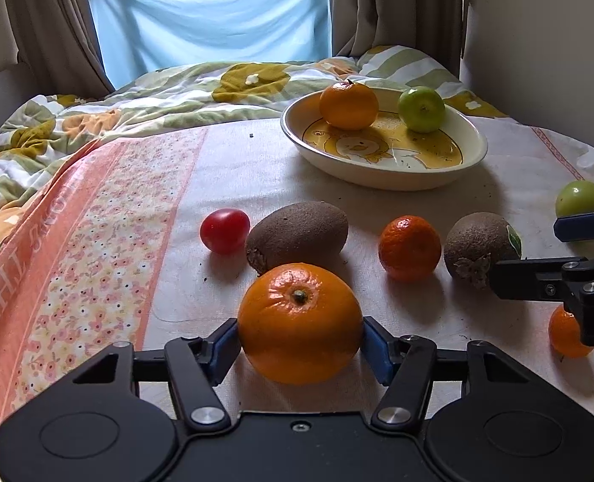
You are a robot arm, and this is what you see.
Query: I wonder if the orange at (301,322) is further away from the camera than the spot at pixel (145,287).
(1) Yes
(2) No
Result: 2
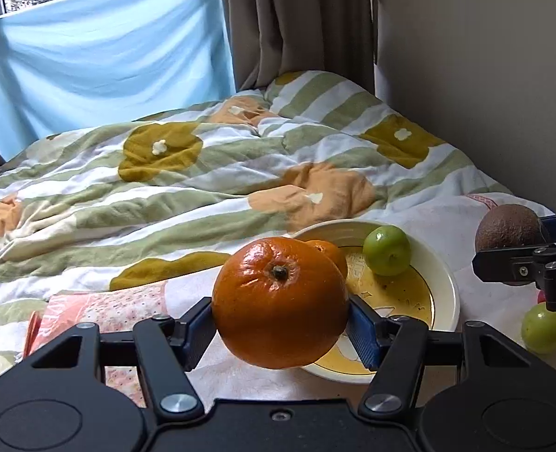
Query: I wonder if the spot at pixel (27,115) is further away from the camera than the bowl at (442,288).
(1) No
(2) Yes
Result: 2
